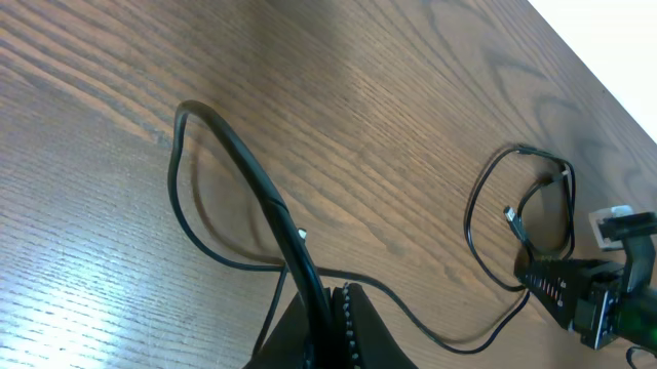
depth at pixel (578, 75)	0.45 meters.
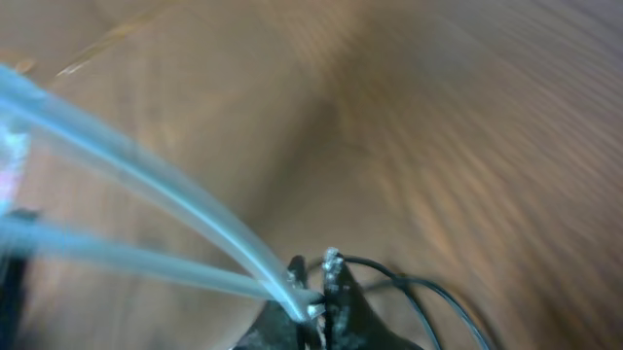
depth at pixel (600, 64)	0.22 meters.
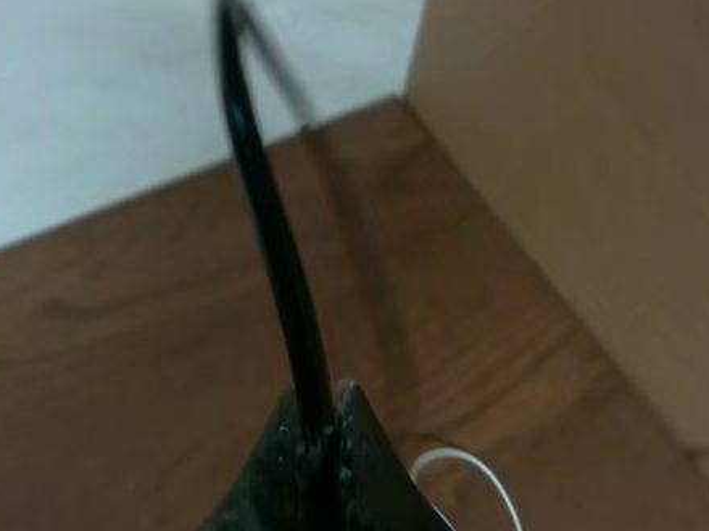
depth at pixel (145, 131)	0.40 meters.
